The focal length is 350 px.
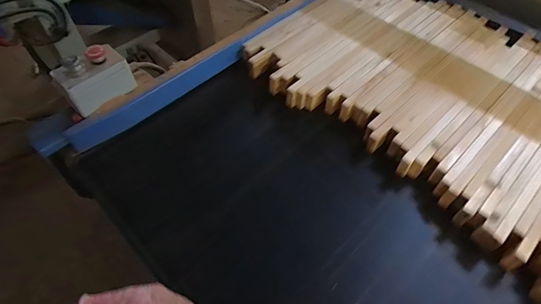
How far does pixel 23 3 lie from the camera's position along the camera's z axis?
1.113 metres

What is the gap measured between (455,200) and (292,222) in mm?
292

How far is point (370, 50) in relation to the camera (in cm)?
83.7

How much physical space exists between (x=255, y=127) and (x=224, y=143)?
77 mm

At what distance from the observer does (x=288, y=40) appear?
85.2 cm

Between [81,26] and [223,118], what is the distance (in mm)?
1155

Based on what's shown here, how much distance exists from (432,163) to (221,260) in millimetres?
424

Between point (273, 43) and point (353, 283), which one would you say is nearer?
point (353, 283)

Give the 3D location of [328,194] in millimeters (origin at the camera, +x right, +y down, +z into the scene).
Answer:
(110, 81, 663)

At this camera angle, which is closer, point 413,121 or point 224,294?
point 224,294

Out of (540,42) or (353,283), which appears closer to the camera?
(353,283)

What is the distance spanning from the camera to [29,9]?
112.2 centimetres

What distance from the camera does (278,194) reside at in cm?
65.1

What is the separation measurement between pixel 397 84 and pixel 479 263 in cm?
38.4

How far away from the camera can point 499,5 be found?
45.73 inches

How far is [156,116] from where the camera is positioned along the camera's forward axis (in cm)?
78.5

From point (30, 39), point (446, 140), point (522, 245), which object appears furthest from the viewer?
point (30, 39)

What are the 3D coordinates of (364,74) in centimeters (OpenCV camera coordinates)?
(21.0, -17.4, 78.2)

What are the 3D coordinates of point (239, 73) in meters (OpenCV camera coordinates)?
(-0.077, -0.191, 0.854)

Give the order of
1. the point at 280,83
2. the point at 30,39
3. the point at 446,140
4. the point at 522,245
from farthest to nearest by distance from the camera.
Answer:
the point at 30,39 > the point at 280,83 > the point at 446,140 > the point at 522,245

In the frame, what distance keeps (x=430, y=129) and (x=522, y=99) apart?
232mm

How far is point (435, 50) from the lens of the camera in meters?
0.837

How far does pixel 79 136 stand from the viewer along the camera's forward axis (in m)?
0.699
